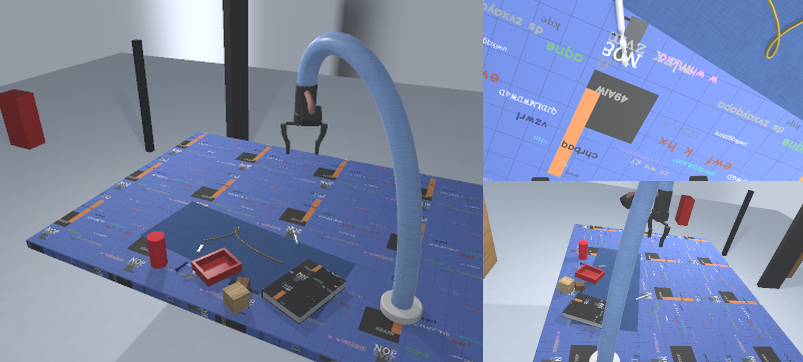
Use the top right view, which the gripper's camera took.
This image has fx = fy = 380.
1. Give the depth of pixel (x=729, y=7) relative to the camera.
Approx. 41.4 centimetres.
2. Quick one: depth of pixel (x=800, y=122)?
Approx. 49.0 centimetres.
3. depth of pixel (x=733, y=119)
Approx. 48.2 centimetres.
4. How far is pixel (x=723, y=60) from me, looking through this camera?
Approx. 44.3 centimetres.
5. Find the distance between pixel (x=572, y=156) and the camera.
Approx. 49.4 centimetres.
